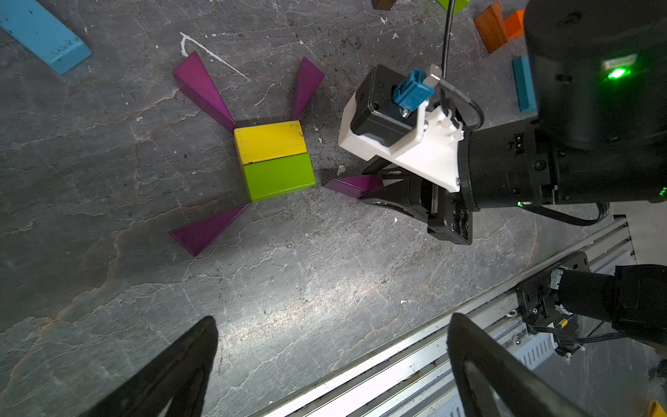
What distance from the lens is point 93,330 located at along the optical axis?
174 mm

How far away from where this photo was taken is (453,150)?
167mm

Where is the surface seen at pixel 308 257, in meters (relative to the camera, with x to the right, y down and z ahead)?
(-0.025, 0.056, 0.240)

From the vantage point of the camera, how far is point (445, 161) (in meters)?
0.163

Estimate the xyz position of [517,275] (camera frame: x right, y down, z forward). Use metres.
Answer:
(0.288, 0.111, 0.362)

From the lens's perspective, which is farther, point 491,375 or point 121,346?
point 121,346

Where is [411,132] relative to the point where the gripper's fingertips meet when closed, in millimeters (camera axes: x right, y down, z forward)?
(46, -87, 41)

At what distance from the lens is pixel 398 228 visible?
285mm

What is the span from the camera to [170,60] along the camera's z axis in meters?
0.210

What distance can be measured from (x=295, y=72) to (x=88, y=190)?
0.208 metres

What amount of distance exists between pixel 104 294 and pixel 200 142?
133mm

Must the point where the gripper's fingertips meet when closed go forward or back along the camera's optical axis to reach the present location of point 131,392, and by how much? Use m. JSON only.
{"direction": "back", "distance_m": 0.039}

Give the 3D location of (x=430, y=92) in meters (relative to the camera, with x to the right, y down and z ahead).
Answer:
(0.051, -0.052, 0.122)

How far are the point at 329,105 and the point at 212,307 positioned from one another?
8.83 inches

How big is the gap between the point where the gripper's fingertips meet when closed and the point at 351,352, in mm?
184

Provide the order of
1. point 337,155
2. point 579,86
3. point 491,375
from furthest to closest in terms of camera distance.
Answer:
point 337,155 → point 579,86 → point 491,375

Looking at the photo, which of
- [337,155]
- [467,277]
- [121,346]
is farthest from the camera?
[467,277]

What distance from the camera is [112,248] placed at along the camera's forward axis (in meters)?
0.182

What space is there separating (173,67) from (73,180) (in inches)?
4.61

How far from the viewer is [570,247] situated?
422 mm

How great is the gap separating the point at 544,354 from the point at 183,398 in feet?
1.643

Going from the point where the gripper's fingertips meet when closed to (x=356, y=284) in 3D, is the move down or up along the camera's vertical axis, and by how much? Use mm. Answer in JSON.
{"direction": "down", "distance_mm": 37}

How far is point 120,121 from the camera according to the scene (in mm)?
192

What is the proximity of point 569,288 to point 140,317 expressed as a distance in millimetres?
541

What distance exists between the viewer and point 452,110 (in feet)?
0.490

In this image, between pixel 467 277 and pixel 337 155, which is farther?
pixel 467 277

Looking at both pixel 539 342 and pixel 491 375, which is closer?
pixel 491 375
